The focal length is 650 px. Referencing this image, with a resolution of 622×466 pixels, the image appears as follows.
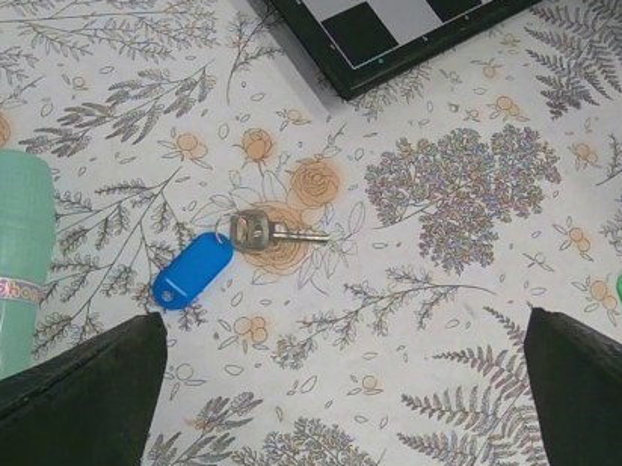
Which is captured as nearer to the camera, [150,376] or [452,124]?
[150,376]

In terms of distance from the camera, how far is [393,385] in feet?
1.113

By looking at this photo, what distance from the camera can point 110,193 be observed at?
347 mm

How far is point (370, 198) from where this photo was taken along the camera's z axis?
1.227ft

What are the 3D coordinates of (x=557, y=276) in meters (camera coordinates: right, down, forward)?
(0.148, 0.026, 0.379)

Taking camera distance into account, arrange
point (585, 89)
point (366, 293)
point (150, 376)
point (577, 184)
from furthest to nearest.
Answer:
point (585, 89) → point (577, 184) → point (366, 293) → point (150, 376)

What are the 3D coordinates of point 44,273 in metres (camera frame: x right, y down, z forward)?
(-0.121, 0.019, 0.303)

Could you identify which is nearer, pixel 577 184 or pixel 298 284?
pixel 298 284

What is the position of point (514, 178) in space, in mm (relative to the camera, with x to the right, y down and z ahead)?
(126, -34, 396)

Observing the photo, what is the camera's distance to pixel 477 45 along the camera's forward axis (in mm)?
426

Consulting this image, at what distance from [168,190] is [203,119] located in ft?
0.156

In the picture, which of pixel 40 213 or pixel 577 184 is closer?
pixel 40 213

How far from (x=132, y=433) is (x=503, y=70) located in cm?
36.6

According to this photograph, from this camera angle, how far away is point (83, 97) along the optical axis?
1.189ft

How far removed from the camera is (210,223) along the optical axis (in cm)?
35.2

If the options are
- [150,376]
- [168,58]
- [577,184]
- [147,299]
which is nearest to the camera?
[150,376]

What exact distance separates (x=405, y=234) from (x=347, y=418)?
10.8 cm

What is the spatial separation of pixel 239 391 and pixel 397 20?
0.778 ft

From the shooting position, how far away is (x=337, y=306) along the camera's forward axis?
34.8cm

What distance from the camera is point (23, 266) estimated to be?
29.3 centimetres

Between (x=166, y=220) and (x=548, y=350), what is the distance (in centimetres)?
25.2

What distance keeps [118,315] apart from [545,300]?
0.237 meters

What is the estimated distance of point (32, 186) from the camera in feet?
0.996
